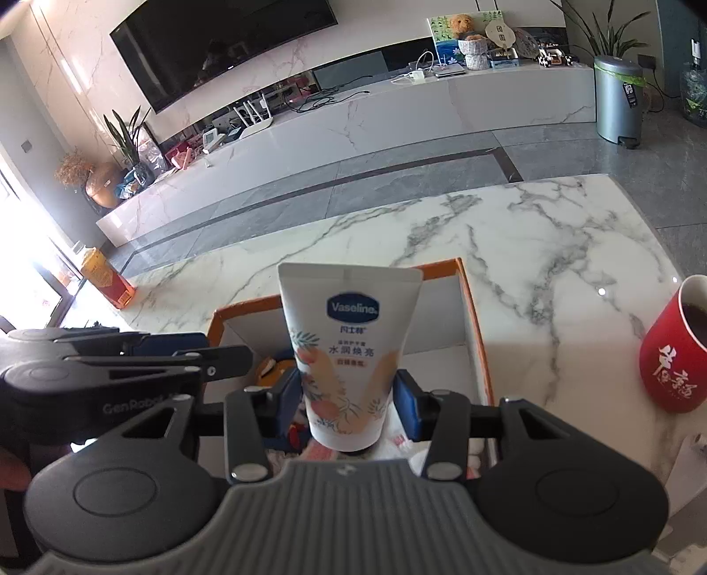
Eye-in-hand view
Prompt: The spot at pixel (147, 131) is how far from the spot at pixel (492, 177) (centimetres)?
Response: 209.8 cm.

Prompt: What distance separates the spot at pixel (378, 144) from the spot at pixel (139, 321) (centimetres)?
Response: 138.9 cm.

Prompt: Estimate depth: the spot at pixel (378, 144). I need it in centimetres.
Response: 153.4 cm.

